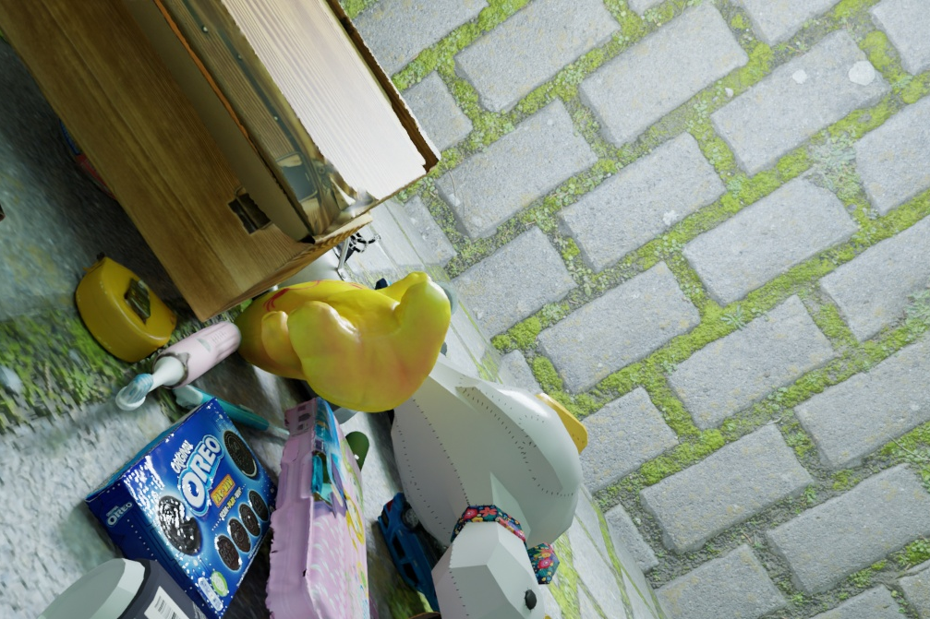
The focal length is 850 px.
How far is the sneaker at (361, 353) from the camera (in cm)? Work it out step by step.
Edges: (288, 323), (450, 323)
Actual span parallel to the image plane ≈ 16.0 cm
Span in pixels = 450 - 288 = 162 px
Distance from the camera = focal length * actual span / span in pixels = 850 * 16.0 / 162 = 84.0 cm
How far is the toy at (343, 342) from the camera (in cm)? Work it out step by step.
Edges: (238, 352), (446, 335)
Actual span parallel to the image plane ≈ 15.5 cm
Span in pixels = sqrt((446 - 238)^2 + (352 - 335)^2) = 209 px
Distance from the camera = focal length * actual span / span in pixels = 850 * 15.5 / 209 = 63.0 cm
